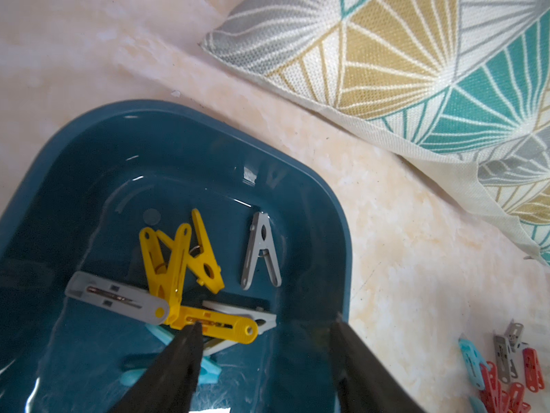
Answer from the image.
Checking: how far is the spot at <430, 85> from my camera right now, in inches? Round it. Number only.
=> 6
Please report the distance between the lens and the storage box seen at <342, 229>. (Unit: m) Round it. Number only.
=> 0.15
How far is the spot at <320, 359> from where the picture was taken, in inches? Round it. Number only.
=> 6
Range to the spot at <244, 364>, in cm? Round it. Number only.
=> 17
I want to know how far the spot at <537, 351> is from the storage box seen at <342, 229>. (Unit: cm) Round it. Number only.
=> 53
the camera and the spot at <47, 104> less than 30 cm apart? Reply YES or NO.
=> YES
